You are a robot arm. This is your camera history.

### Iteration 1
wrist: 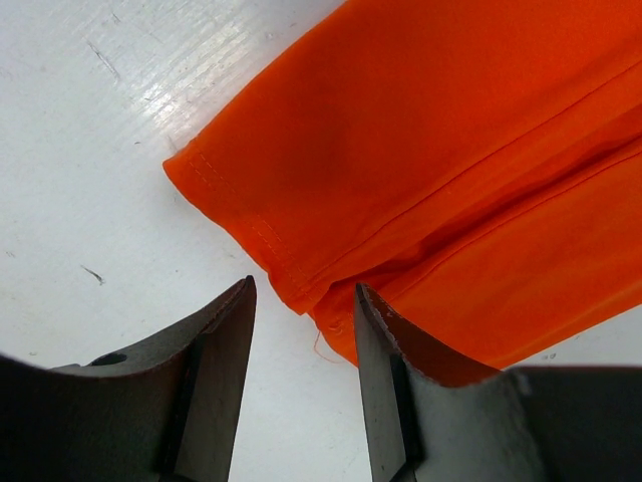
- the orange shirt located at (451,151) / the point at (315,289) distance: 9 centimetres
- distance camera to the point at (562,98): 17 centimetres

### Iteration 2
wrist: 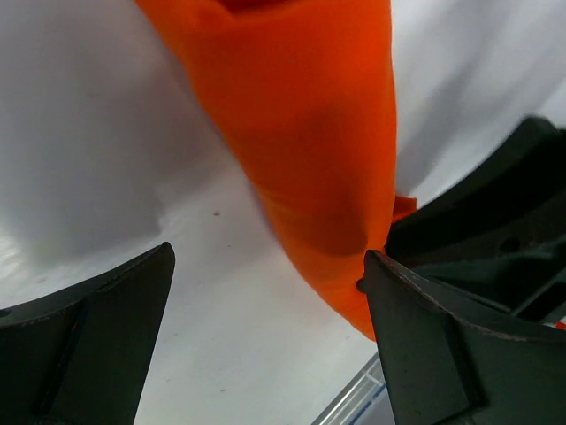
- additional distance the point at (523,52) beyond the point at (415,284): 17 centimetres
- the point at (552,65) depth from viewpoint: 31 centimetres
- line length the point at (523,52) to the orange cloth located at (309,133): 25 centimetres
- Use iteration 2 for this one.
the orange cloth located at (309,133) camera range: 13 centimetres
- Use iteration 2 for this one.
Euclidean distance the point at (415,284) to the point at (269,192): 7 centimetres
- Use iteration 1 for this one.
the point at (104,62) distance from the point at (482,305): 21 centimetres
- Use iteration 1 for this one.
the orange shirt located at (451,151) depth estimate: 18 centimetres
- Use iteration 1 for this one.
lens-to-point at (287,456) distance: 28 centimetres
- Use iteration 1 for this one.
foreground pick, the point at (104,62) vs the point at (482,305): the point at (104,62)
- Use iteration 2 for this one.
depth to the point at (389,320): 11 centimetres
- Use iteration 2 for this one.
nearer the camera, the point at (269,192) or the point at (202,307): the point at (269,192)
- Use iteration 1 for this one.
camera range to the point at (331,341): 20 centimetres
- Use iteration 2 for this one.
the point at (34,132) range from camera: 12 centimetres
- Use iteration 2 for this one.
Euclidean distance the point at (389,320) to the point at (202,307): 12 centimetres
